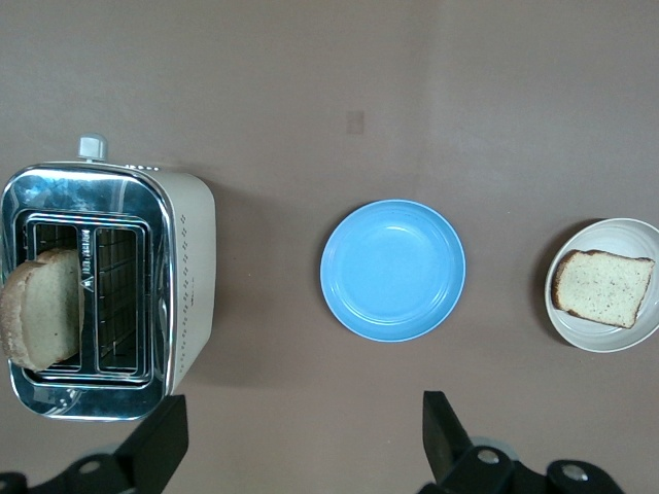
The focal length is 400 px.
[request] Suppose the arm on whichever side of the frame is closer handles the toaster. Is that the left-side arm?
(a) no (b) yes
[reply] (b) yes
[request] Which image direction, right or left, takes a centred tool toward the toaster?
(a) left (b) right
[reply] (a) left
